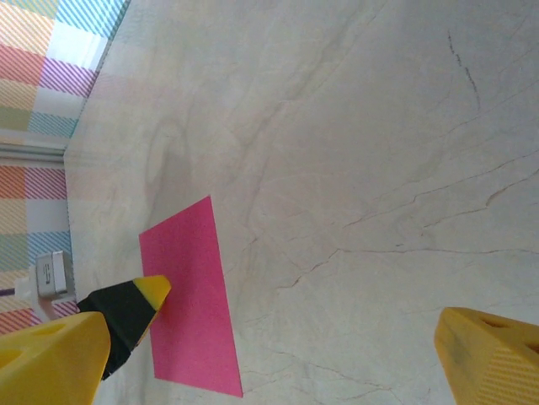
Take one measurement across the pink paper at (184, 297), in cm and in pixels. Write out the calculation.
Physical size ~ 18.7 cm
Edge pixels: (171, 217), (199, 386)
Size in the image = sqrt((199 - 171)**2 + (386 - 217)**2) = 171 px
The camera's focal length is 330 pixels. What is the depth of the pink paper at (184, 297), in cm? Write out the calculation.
Depth = focal length * physical size / size in the image = 330 * 18.7 / 171 = 36.1 cm
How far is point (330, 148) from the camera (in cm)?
22.6
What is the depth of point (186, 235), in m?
0.368
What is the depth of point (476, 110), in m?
0.161
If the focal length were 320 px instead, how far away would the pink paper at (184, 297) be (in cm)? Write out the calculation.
Depth = focal length * physical size / size in the image = 320 * 18.7 / 171 = 35.0 cm
